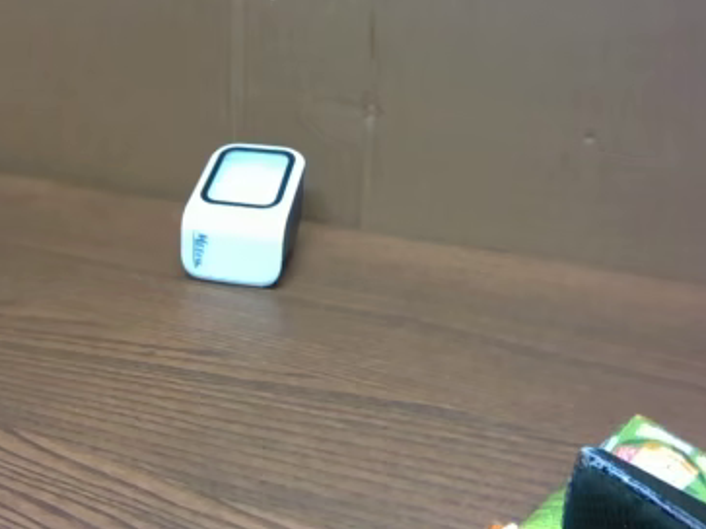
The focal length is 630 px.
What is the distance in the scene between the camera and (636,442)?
335 millimetres

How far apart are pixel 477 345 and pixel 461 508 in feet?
0.527

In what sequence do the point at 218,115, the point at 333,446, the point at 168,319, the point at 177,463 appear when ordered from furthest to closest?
the point at 218,115 → the point at 168,319 → the point at 333,446 → the point at 177,463

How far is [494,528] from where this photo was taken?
294 millimetres

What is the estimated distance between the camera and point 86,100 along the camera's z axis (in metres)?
0.696

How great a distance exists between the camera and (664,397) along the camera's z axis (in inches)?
17.44

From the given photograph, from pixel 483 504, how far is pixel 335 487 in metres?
0.076

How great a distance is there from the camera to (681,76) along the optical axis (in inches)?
21.10

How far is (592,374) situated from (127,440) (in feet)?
1.020

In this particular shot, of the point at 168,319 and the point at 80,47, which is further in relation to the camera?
the point at 80,47

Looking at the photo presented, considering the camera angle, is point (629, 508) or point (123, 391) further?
point (123, 391)

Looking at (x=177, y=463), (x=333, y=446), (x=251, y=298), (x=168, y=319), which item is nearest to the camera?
(x=177, y=463)

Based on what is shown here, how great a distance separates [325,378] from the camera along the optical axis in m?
0.428

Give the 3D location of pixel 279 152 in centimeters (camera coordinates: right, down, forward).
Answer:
(-7.0, -10.4, 58.1)

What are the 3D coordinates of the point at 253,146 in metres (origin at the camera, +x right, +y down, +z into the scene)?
(-0.094, -0.111, 0.584)

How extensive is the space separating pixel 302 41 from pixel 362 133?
10.5cm

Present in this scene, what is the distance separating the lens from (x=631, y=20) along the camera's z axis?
52.9 cm

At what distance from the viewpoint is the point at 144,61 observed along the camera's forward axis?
655mm

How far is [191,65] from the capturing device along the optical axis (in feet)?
2.104

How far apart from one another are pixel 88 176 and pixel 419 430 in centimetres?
54.6

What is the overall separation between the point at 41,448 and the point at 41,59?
0.528m

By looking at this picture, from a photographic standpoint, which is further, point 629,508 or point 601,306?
point 601,306

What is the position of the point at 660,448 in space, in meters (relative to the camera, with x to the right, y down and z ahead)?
(0.144, 0.087, 0.326)
